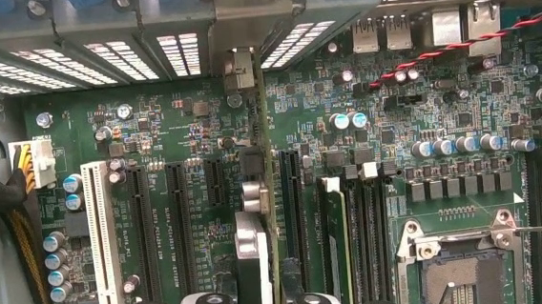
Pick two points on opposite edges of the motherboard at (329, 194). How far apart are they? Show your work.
Actual size ≈ 27.9 cm
Opposite edges: (37, 193), (530, 196)
Size in pixels = √((530 - 37)² + (196 - 193)²) = 493 px
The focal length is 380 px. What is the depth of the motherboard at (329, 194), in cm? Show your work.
Distance from the camera = focal length · actual size / size in pixels = 380 · 27.9 / 493 = 21.5 cm
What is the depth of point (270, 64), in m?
0.178
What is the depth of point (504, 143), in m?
0.214
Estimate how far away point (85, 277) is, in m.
0.202
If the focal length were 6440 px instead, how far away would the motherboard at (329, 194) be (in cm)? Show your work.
Distance from the camera = focal length · actual size / size in pixels = 6440 · 27.9 / 493 = 364.5 cm
